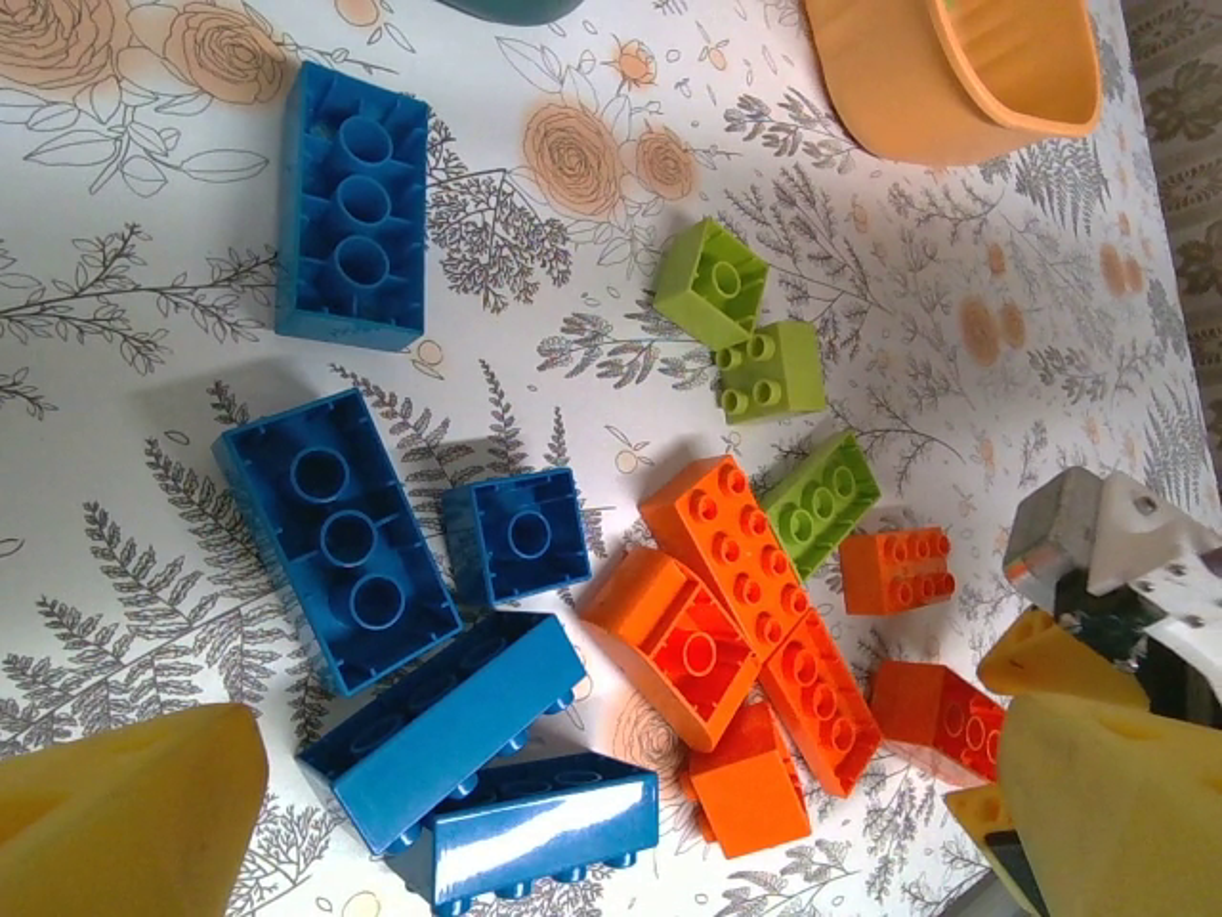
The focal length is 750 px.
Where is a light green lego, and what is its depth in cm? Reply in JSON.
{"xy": [711, 277], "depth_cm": 25.2}
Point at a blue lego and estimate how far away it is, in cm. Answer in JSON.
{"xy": [308, 469], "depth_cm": 17.3}
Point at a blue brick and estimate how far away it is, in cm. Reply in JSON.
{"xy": [413, 749], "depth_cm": 16.2}
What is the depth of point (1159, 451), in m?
0.538
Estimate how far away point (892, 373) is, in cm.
34.6
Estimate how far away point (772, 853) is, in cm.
26.2
